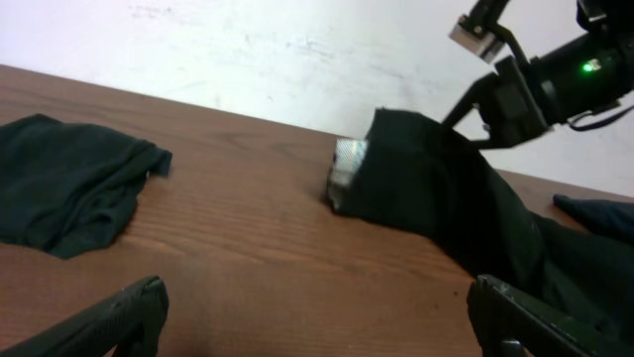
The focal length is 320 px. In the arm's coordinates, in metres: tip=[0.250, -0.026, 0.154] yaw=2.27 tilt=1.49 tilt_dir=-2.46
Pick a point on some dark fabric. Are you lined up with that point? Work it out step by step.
Dark fabric: pixel (428, 188)
Going straight down, the gripper lands: below the image
Gap right in the image ≈ 0.161 m
Gap up in the image ≈ 0.262 m
Image right, in the arm's axes = (cos(yaw), sin(yaw)) = (cos(2.27), sin(2.27)) = (-0.644, 0.765)
Image up, in the arm's axes = (-sin(yaw), cos(yaw)) = (-0.765, -0.644)
Move = gap right × image right + gap up × image up = 0.161 × (-0.644, 0.765) + 0.262 × (-0.765, -0.644) = (-0.304, -0.046) m
New position = tip + move = (0.250, -0.026) + (-0.304, -0.046) = (-0.054, -0.072) m
Distance to move = √((-0.304)² + (-0.046)²) = 0.307 m
Lined up (within 0.02 m)? 0.307 ≥ 0.02, so no
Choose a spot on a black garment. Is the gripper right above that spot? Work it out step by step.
Black garment: pixel (75, 167)
Going straight down, the gripper lands: below the image
Gap right in the image ≈ -0.211 m
Gap up in the image ≈ 0.210 m
Image right, in the arm's axes = (cos(yaw), sin(yaw)) = (cos(2.27), sin(2.27)) = (-0.644, 0.765)
Image up, in the arm's axes = (-sin(yaw), cos(yaw)) = (-0.765, -0.644)
Move = gap right × image right + gap up × image up = -0.211 × (-0.644, 0.765) + 0.210 × (-0.765, -0.644) = (-0.025, -0.297) m
New position = tip + move = (0.250, -0.026) + (-0.025, -0.297) = (0.225, -0.323) m
Distance to move = √((-0.025)² + (-0.297)²) = 0.298 m
Lined up (within 0.02 m)? 0.298 ≥ 0.02, so no
